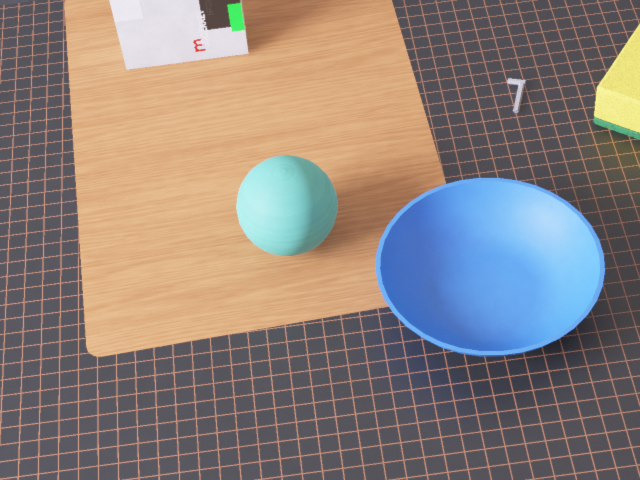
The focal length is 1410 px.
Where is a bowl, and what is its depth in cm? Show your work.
Position in the image: (490, 266)
Edge pixels: (376, 267), (604, 267)
Span in the image = 604 - 376 = 228 px
Real span ~ 14.6 cm
Depth = focal length * real span / span in the image = 1410 * 14.6 / 228 = 90.3 cm
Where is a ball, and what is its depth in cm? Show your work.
Position in the image: (287, 205)
Edge pixels: (251, 170), (322, 240)
Span in the image = sqrt((322 - 251)**2 + (240 - 170)**2) = 100 px
Real span ~ 6.7 cm
Depth = focal length * real span / span in the image = 1410 * 6.7 / 100 = 94.5 cm
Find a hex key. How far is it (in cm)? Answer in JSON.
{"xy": [519, 92], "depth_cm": 105.4}
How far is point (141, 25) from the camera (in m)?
1.074
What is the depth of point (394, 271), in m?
0.932
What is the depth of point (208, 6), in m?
1.068
